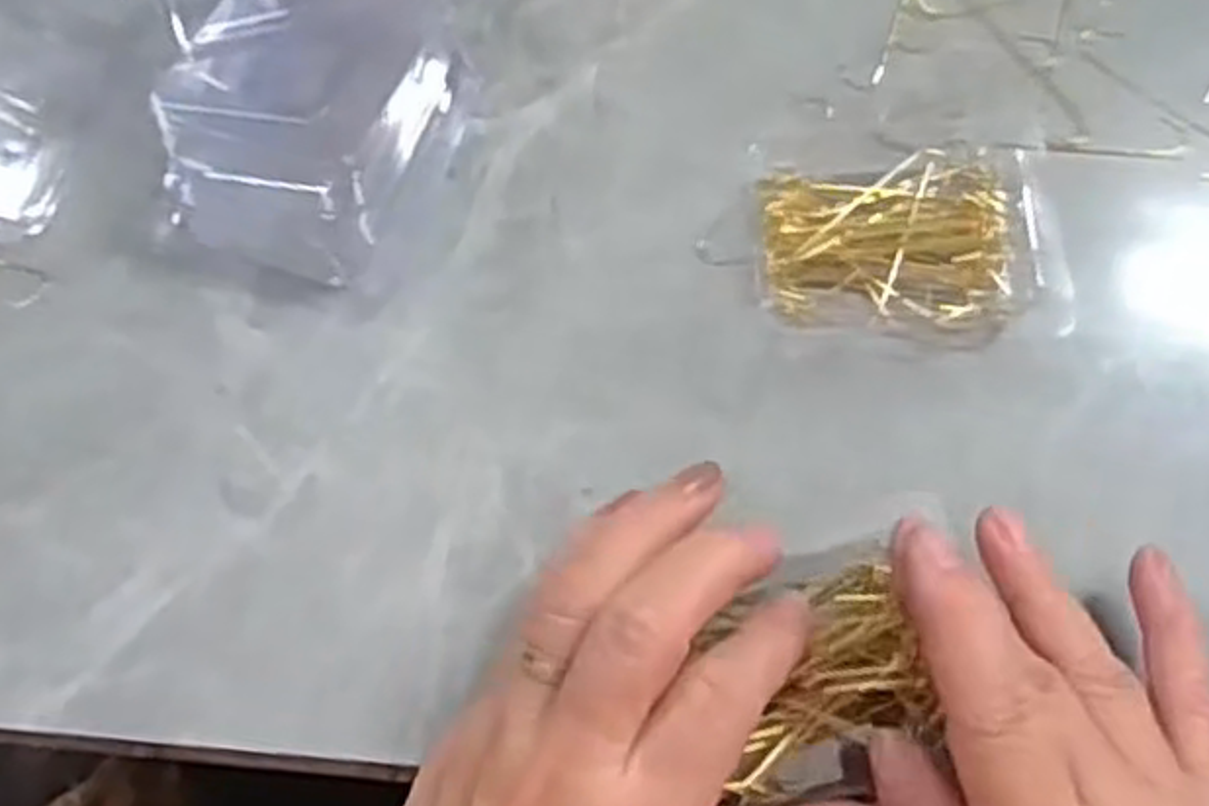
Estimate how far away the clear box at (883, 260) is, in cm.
36.4
